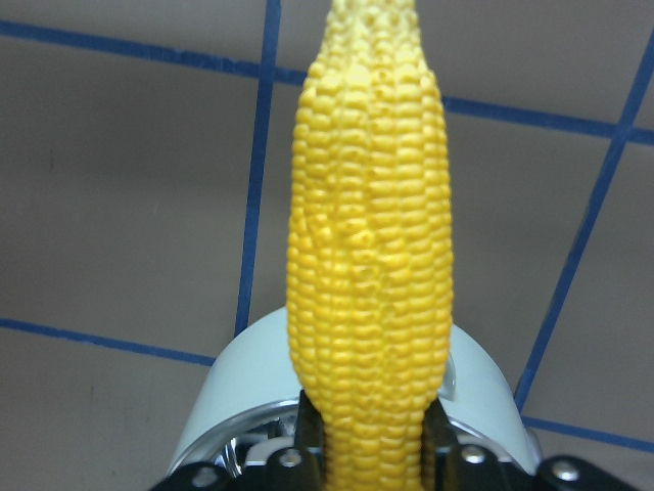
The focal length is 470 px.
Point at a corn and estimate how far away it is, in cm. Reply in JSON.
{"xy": [369, 275], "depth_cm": 11.9}
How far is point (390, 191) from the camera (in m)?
0.113
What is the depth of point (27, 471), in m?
0.465
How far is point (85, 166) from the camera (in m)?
0.347
